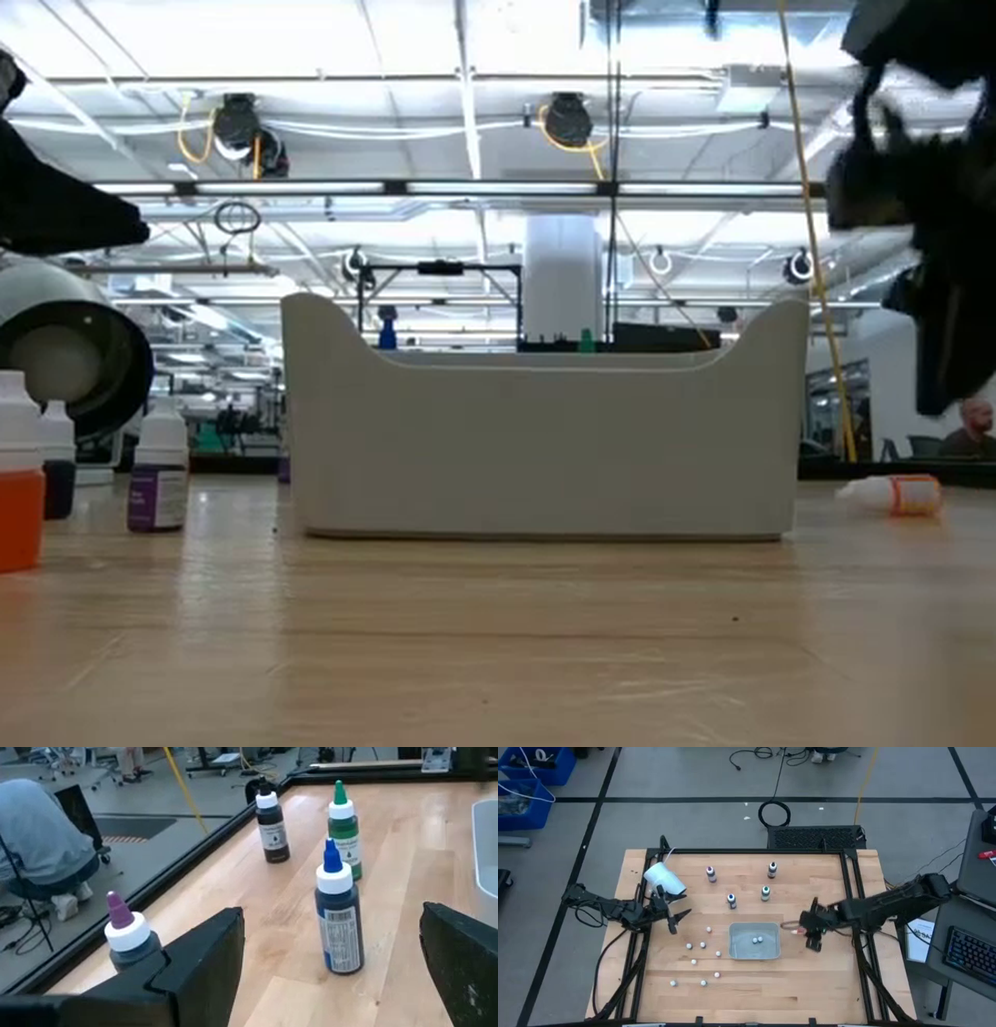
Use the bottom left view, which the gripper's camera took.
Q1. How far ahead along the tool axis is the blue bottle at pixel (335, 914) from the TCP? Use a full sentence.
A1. Along the gripper's pointing direction, the blue bottle at pixel (335, 914) lies ahead of the fingertips by 14.7 centimeters.

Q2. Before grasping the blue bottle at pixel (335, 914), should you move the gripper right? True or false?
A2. True

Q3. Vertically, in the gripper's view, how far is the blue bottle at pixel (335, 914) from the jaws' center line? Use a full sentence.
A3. The up/down offset of the blue bottle at pixel (335, 914) from the tool axis, in the gripper's frame, is 8.5 centimeters down.

